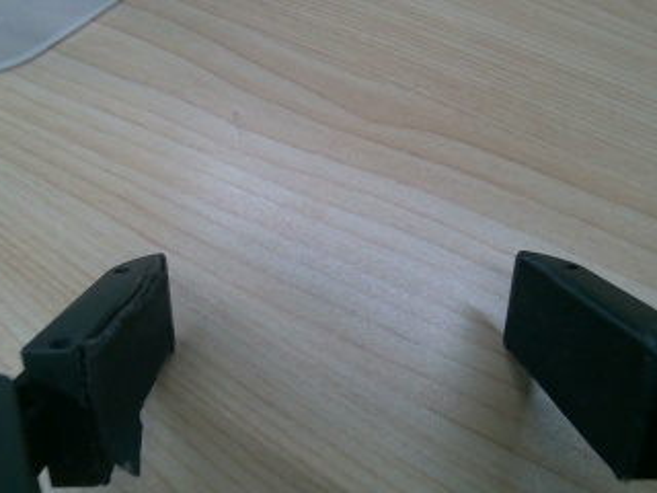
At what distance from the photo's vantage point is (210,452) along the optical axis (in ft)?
0.301

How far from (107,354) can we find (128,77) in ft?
0.376

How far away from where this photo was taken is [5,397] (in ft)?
0.178

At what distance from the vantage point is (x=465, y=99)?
0.145 meters

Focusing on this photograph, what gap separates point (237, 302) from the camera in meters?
0.108

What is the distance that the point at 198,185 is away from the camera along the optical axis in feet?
0.407

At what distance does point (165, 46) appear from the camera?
152 millimetres

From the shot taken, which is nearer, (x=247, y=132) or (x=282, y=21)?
(x=247, y=132)

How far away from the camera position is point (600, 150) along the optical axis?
13.7 cm

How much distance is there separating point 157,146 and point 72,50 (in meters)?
0.057

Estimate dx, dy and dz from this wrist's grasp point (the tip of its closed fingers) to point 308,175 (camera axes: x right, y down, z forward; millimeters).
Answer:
(-8, -27, 15)

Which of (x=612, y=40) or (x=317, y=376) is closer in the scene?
(x=317, y=376)

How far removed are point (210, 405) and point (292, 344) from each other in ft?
0.074

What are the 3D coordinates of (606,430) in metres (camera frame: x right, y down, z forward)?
(0.041, 0.027, 0.069)

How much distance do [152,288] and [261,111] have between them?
79 mm

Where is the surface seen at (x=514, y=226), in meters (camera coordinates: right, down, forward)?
(0.050, -0.005, 0.123)

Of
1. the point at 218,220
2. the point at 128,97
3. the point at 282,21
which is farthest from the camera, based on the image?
the point at 282,21

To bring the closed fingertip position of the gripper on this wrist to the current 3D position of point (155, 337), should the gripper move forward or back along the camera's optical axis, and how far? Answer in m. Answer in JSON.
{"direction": "back", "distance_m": 0.034}

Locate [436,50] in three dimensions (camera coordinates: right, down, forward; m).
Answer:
(0.037, -0.068, 0.156)

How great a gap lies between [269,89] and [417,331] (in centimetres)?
8.9

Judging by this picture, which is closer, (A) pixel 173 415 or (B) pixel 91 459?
(B) pixel 91 459

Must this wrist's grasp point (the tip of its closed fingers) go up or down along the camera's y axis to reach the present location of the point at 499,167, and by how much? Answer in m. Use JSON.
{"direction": "up", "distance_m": 0.029}

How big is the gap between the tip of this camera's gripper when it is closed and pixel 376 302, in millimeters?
12

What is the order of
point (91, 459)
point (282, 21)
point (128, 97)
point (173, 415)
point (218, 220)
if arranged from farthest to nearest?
point (282, 21)
point (128, 97)
point (218, 220)
point (173, 415)
point (91, 459)

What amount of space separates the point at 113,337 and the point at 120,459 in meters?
0.018

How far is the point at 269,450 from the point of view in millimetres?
93

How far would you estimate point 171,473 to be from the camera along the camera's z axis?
89mm
